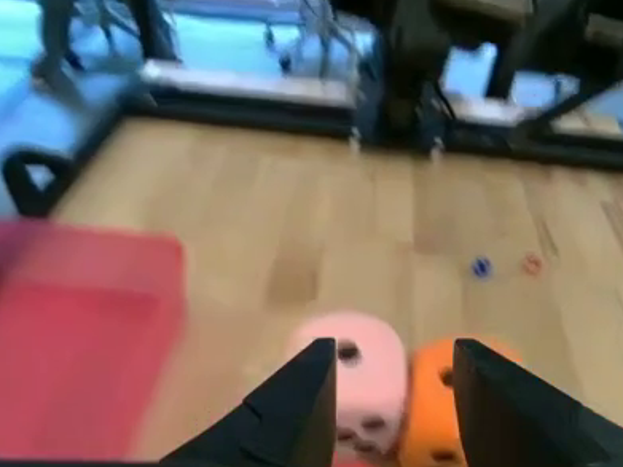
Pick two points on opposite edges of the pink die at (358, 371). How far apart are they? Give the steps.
Real span ≈ 10.0 cm
Opposite edges: (328, 314), (396, 440)
Apparent span = √((396 - 328)² + (440 - 314)²) = 143 px
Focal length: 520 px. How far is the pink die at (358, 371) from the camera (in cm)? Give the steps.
Depth = focal length · real span / apparent span = 520 · 10.0 / 143 = 36.4 cm
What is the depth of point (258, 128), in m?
0.741
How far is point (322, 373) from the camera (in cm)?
8.7
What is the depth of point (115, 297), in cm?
48.5
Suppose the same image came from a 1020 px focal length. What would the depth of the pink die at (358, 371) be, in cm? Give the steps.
Depth = focal length · real span / apparent span = 1020 · 10.0 / 143 = 71.3 cm
